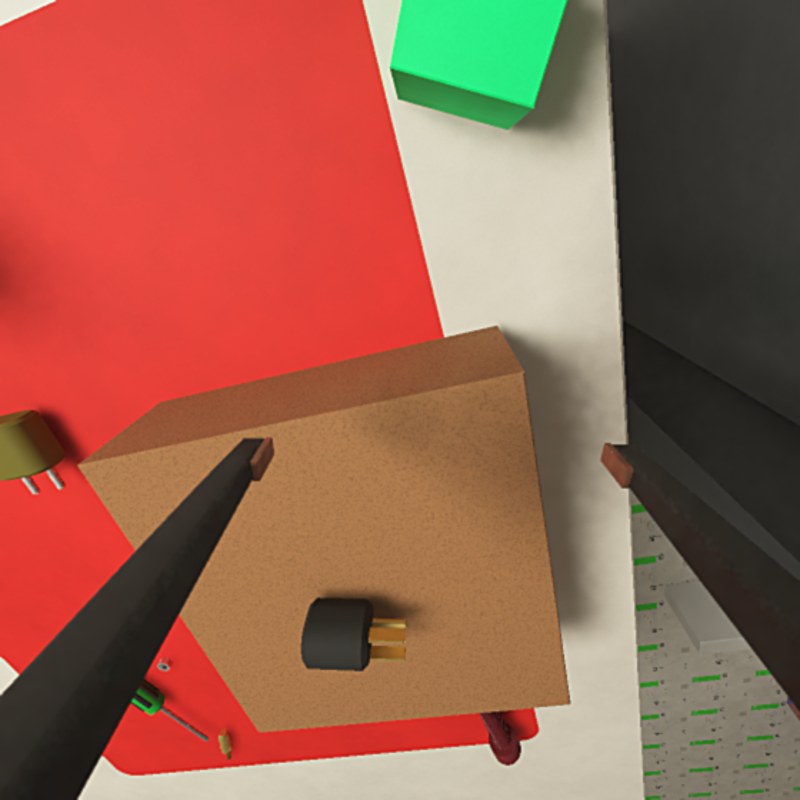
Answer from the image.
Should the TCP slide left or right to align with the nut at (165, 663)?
Left.
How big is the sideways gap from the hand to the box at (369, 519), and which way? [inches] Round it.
Left: 1 inch.
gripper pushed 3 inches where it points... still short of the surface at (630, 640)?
Yes.
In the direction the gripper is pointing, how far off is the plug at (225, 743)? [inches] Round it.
5 inches.
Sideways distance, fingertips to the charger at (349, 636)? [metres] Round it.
Left: 0.03 metres.
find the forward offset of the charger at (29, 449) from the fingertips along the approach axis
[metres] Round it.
0.10 metres.
